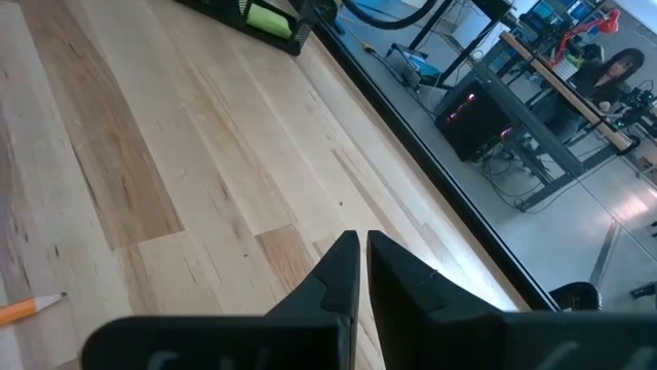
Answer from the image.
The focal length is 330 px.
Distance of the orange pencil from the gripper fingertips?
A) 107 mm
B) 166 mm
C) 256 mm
B
